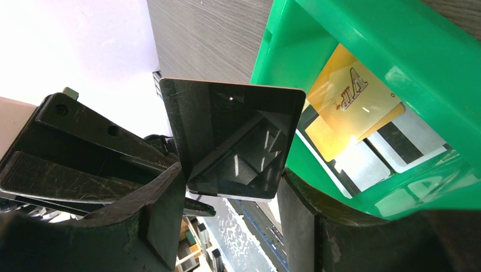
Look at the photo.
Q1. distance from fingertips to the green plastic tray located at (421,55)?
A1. About 105mm

